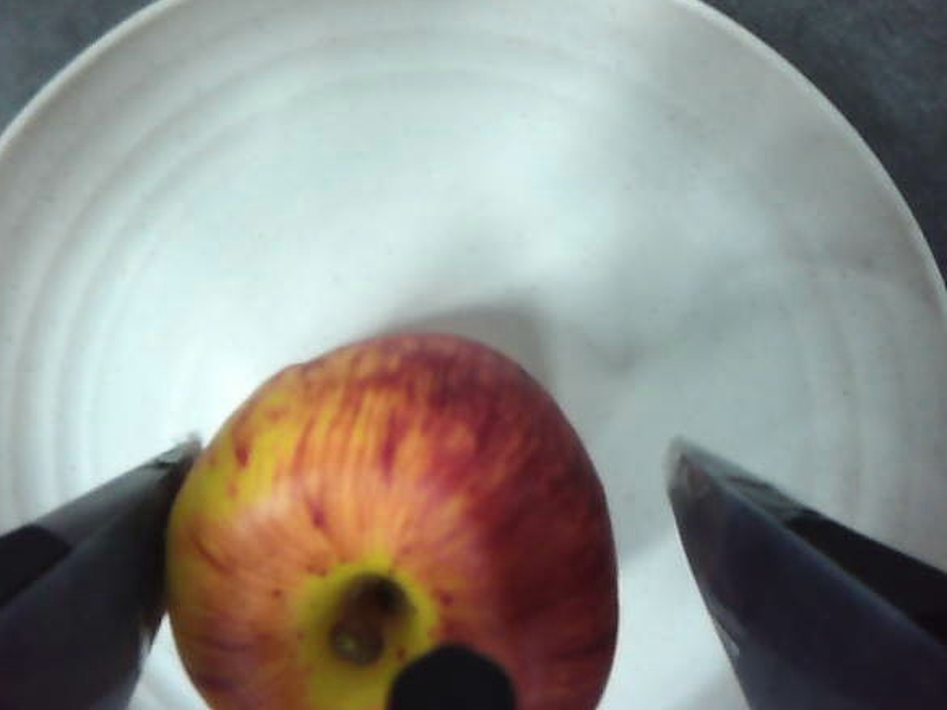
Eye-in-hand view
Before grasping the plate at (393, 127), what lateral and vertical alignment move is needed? 0.9 centimetres to the left / 5.5 centimetres up
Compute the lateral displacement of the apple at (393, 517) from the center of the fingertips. 0.6 centimetres to the left
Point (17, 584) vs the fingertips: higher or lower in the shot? Lower
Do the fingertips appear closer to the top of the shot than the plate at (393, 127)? No
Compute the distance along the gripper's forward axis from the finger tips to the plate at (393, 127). Around 4.0 centimetres
